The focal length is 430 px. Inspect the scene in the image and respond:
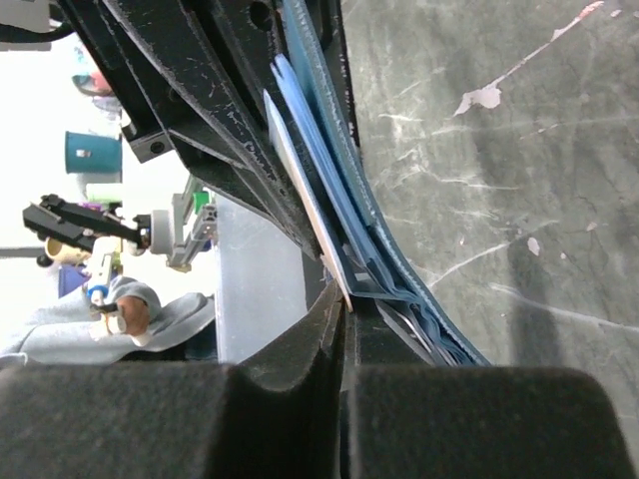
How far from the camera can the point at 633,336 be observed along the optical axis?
146mm

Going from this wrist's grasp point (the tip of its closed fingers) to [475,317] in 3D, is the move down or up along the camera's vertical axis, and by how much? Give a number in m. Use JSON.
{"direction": "down", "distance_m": 0.023}

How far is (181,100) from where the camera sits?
17.1cm

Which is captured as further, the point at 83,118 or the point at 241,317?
the point at 83,118

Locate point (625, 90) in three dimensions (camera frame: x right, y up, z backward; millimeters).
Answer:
(114, 56, -149)

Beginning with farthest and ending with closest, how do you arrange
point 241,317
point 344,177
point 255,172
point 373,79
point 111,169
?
point 111,169
point 241,317
point 373,79
point 255,172
point 344,177

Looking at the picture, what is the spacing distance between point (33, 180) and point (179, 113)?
9.377 feet

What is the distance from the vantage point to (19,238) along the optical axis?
97.20 inches

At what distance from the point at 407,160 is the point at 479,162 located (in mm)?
64

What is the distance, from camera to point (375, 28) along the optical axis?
0.31m

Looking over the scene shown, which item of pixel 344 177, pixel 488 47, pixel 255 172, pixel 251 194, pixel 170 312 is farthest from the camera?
pixel 170 312

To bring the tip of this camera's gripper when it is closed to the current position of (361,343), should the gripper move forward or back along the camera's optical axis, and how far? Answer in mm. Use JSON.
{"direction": "back", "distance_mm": 61}

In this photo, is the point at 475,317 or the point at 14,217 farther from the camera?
the point at 14,217

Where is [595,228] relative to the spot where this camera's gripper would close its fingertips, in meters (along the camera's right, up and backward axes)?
(0.098, 0.022, -0.010)

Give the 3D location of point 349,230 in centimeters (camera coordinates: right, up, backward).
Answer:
(0.9, 0.3, -12.2)

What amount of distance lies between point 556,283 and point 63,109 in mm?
3149

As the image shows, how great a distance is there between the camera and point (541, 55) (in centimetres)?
18.2

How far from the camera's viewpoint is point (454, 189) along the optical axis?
0.23m

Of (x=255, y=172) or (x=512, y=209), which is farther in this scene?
(x=512, y=209)

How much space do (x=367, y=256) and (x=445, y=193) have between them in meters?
0.14

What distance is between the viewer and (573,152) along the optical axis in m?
0.17

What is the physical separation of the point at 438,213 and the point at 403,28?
0.424 ft

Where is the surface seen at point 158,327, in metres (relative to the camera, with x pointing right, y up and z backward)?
(-0.399, -0.221, -1.128)

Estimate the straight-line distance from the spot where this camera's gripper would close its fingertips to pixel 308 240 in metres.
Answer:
0.02

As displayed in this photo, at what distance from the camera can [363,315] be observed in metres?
0.11

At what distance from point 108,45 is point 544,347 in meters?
0.21

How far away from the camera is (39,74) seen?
2.77 metres
